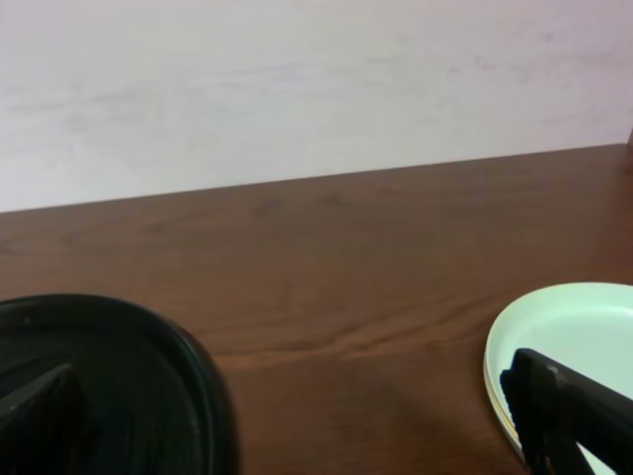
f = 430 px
Checking: how far is the spot at pixel <631, 116> from my camera right now?
[A] 1233 mm
[B] 2302 mm
[C] 661 mm
C
Checking: how far is the spot at pixel <580, 252> from my camera right now?
[A] 953 mm
[B] 1415 mm
[C] 642 mm
[D] 433 mm
D
Checking: how far is the spot at pixel <206, 141> from my camera right now?
[A] 573 mm
[B] 87 mm
[C] 163 mm
[D] 305 mm
A
